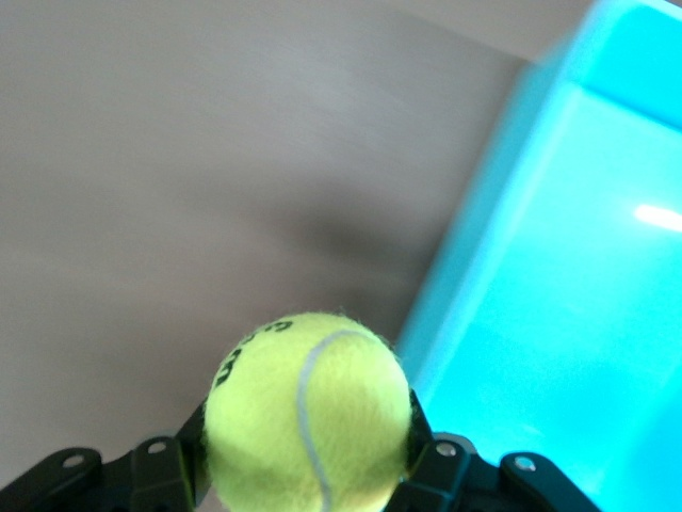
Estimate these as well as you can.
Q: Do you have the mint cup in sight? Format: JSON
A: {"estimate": false}
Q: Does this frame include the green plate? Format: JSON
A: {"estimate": false}
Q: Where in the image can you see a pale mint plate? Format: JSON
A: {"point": null}
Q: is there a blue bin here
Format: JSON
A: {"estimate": true}
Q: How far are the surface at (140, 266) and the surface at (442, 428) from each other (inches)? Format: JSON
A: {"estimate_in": 11.2}
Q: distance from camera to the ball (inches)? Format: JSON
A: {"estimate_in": 4.2}
